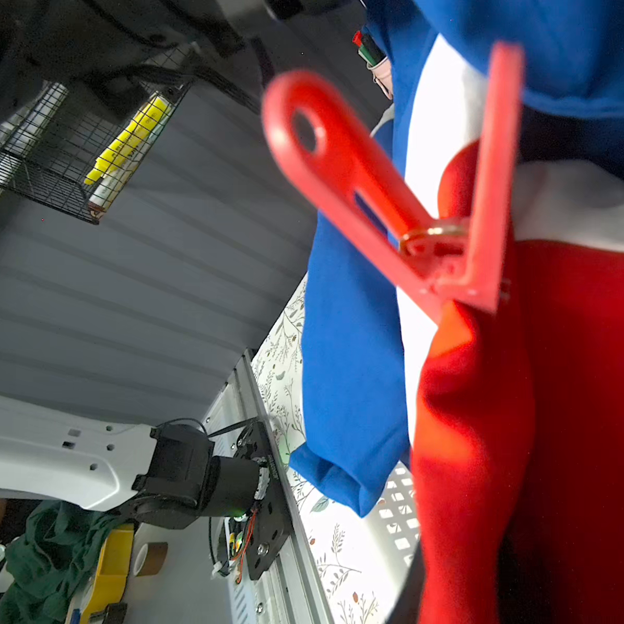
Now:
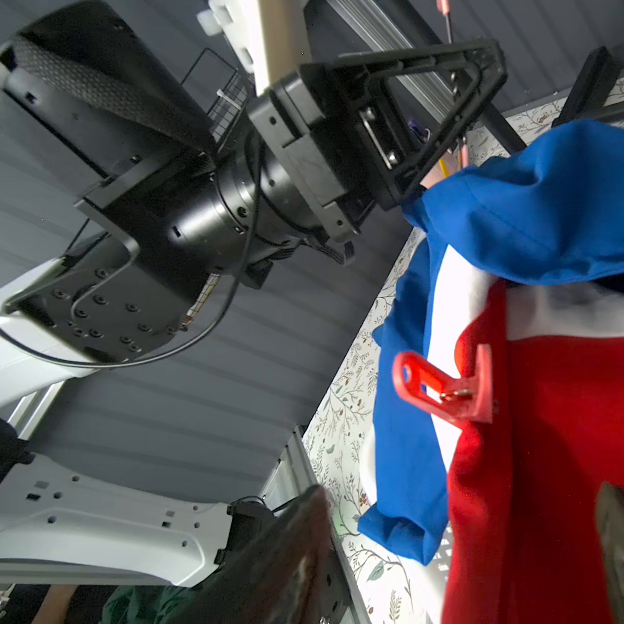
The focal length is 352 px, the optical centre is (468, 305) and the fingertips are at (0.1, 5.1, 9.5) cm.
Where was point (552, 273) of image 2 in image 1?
[581, 99]
